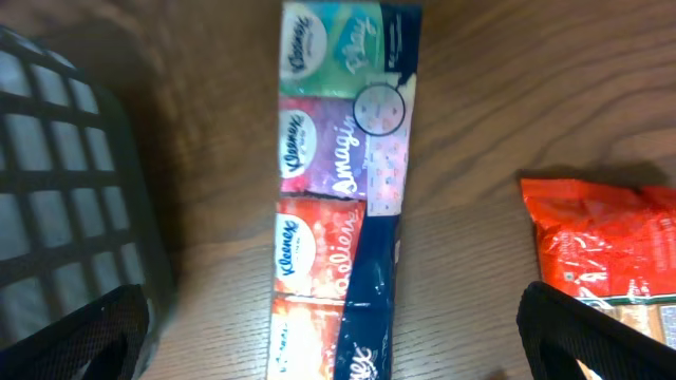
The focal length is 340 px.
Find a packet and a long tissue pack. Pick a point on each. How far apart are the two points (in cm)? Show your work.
Packet: pixel (604, 225), depth ≈ 19.1 cm
Long tissue pack: pixel (349, 43), depth ≈ 17.8 cm
Gap across the image ≈ 17.4 cm
Depth gap = 19.1 − 17.8 = 1.3 cm
Distance = √(gap across the image² + depth gap²) = √(17.4² + 1.3²) = 17.4 cm
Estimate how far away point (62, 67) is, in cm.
19.0
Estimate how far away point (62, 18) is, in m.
0.254
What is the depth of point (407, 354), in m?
0.242
